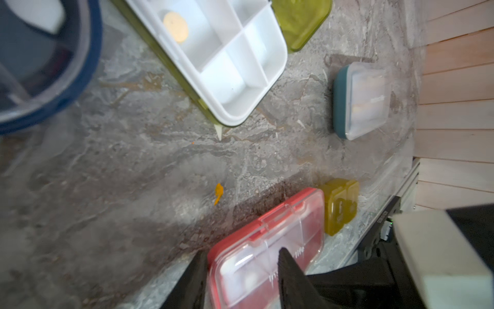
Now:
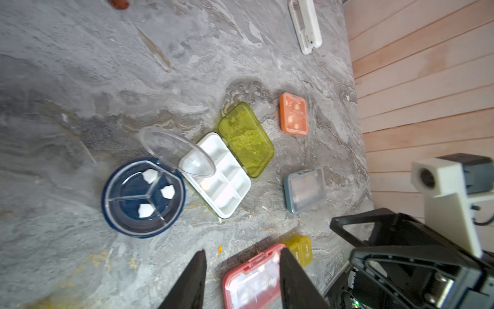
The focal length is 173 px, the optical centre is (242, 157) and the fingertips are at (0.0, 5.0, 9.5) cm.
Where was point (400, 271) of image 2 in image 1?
out of view
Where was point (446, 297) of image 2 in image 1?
out of view
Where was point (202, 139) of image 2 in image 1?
out of view
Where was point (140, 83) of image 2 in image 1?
out of view
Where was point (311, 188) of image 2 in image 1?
[375, 99]
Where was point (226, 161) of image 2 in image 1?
out of view
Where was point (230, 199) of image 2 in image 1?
[241, 89]
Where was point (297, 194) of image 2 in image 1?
[356, 104]
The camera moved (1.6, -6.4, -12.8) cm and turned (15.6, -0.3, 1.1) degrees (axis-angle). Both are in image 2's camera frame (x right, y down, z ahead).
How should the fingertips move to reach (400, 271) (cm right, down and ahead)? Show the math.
In image 1: out of view, so can't triangulate
Depth: about 16.6 cm
Right of the camera: about 15.2 cm
Down from the camera: about 10.2 cm
From the fingertips = (right, down, depth) - fingertips = (15.2, 10.2, 16.6) - (0.0, 5.0, 9.5) = (15.2, 5.2, 7.1) cm
If I closed now, would that point be between the fingertips? no
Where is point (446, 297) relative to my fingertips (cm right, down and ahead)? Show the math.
In image 1: out of view, so can't triangulate
Depth: about 14.6 cm
Right of the camera: about 17.3 cm
Down from the camera: about 11.0 cm
From the fingertips = (right, down, depth) - fingertips = (17.3, 11.0, 14.6) - (0.0, 5.0, 9.5) = (17.3, 6.0, 5.1) cm
If I closed now, would that point be between the fingertips? no
